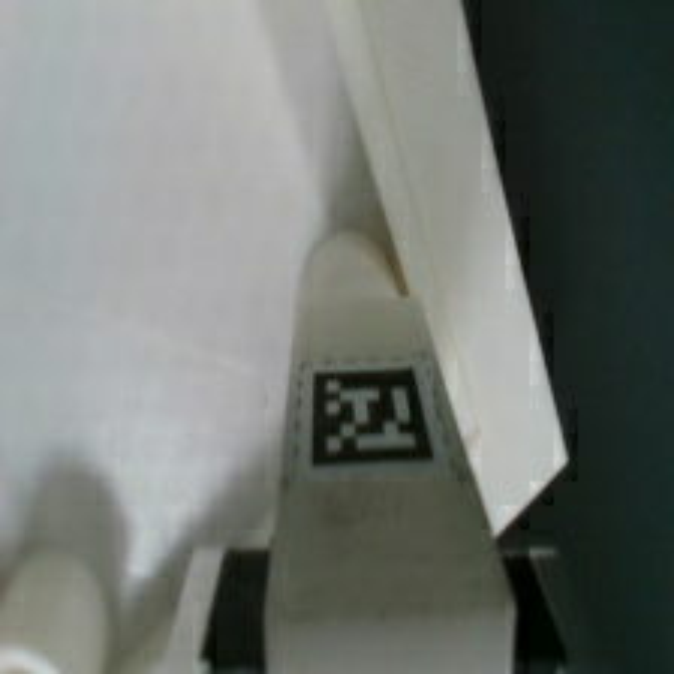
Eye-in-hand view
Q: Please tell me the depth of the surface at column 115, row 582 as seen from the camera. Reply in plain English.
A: 160 millimetres, roughly.
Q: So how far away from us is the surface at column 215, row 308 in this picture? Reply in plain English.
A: Roughly 145 millimetres from the viewpoint.
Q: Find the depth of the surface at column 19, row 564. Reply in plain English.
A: Estimated at 155 millimetres.
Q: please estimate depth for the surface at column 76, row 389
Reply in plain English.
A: 145 millimetres or so.
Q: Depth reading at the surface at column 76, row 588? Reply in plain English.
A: The surface at column 76, row 588 sits about 152 millimetres away.
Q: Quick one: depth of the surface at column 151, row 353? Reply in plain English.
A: 146 millimetres from the camera.
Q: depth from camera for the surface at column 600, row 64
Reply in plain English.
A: Depth: 143 millimetres.
